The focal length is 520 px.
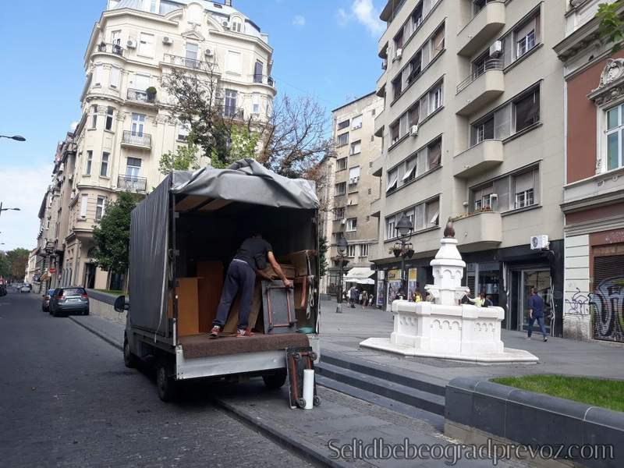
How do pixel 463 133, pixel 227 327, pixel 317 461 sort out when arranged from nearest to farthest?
1. pixel 317 461
2. pixel 227 327
3. pixel 463 133

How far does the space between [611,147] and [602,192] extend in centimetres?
139

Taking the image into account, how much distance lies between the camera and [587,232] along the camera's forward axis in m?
16.5

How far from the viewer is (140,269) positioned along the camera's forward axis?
8320mm

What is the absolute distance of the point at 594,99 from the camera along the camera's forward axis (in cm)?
1631

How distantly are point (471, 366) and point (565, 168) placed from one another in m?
11.2

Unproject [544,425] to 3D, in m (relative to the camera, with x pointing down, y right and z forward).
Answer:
(1.60, 1.94, 4.30)

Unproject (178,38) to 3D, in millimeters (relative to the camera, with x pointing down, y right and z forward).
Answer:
(-17259, -11816, 45531)

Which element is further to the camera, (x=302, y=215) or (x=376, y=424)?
(x=302, y=215)

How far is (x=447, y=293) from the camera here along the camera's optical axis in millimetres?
11266

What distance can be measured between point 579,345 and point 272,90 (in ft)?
123

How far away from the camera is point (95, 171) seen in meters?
43.7

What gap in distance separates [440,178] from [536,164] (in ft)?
23.9

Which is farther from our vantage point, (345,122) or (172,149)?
(345,122)

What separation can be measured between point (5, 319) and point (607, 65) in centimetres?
2526

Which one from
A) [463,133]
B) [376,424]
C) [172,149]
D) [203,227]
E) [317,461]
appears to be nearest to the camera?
[317,461]

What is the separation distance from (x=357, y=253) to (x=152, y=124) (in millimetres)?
24004

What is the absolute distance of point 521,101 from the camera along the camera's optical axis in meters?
20.9

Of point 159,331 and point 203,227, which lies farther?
point 203,227

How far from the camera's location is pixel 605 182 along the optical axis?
1566 cm

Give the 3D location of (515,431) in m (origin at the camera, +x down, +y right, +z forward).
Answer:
(1.77, 1.82, 4.61)

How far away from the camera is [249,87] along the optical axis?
4584 centimetres

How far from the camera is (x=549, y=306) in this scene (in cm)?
1819
